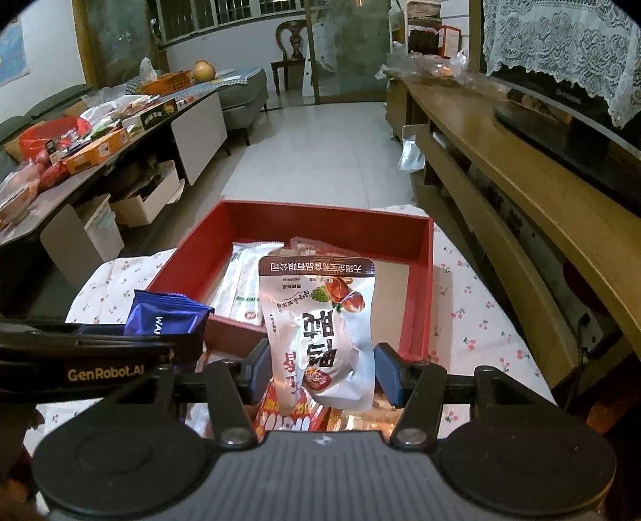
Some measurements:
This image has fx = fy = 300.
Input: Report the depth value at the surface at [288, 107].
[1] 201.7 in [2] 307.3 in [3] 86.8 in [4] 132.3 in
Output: 3
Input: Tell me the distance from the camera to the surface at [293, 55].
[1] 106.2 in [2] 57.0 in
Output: 1
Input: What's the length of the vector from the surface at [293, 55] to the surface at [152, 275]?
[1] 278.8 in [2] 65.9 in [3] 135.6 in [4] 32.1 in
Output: 3
